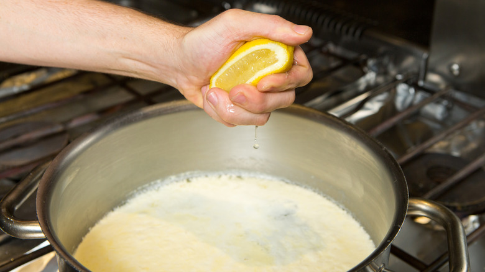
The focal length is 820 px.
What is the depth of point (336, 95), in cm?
87.0
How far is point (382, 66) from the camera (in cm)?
93.0
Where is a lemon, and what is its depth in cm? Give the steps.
Location: (253, 63)
Edge pixels: (210, 81), (293, 47)
Size in the image = sqrt((293 - 210)^2 + (81 - 47)^2) = 90 px
Physical size: about 7.0 cm
Distance from the camera = focal length * physical size / size in the image = 820 * 7.0 / 90 = 63.8 cm
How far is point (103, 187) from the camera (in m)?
0.734
